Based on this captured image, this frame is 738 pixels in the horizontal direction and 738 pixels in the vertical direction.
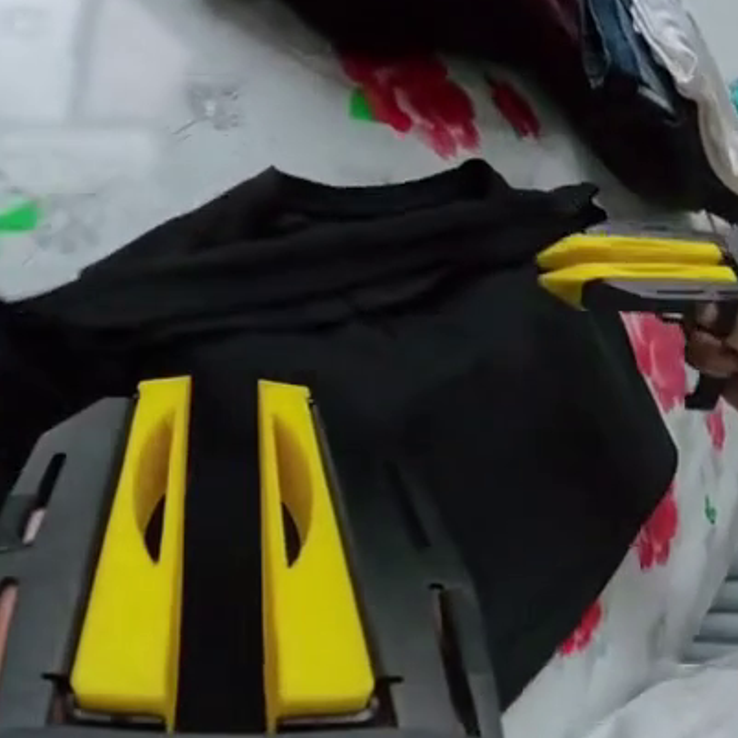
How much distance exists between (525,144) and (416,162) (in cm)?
22.2

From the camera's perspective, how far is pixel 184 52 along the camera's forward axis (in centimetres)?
31.0

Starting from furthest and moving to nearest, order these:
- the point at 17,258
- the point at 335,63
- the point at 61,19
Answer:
the point at 335,63
the point at 61,19
the point at 17,258

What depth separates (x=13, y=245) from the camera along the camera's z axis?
8.30 inches

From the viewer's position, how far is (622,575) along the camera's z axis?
0.480 m

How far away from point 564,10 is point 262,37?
1.268ft

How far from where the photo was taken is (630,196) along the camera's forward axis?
0.755 m

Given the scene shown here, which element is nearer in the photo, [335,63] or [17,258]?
[17,258]

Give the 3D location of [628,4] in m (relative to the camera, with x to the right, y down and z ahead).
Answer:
(0.387, -0.487, 0.585)

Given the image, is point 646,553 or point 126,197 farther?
point 646,553

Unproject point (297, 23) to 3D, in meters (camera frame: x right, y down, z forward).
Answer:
(-0.046, -0.298, 0.391)

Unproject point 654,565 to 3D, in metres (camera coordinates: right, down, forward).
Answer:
(0.332, 0.211, 0.528)

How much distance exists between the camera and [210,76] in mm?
317

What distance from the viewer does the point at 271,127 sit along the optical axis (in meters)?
0.335

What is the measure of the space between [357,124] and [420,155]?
0.211 feet

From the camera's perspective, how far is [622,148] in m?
0.665

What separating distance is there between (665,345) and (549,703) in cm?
49.3

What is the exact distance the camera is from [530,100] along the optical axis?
2.048ft

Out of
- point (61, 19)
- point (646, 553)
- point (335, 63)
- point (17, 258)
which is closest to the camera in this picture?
point (17, 258)

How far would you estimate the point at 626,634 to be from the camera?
467 mm

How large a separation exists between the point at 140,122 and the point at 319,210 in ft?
0.411

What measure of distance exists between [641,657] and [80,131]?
686mm

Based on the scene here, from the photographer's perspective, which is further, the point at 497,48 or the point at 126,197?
the point at 497,48
